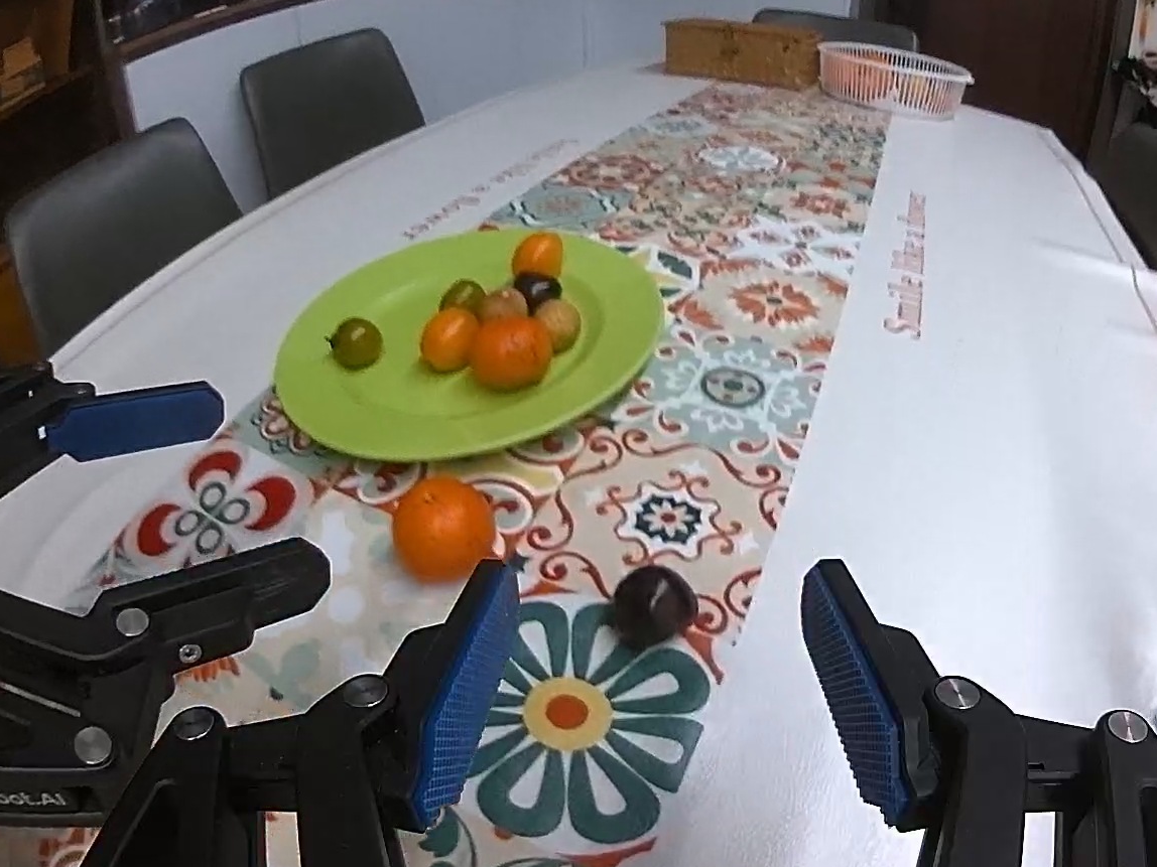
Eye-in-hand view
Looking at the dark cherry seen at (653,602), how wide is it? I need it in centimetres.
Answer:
Around 2.9 cm across.
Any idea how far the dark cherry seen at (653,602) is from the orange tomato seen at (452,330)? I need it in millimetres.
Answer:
Looks like 182 mm.
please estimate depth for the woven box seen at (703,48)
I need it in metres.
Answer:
0.930 m, roughly.
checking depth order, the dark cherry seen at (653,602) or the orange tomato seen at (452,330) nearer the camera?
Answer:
I'd say the dark cherry.
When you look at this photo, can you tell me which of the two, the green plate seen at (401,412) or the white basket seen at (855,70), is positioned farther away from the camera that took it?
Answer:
It would be the white basket.
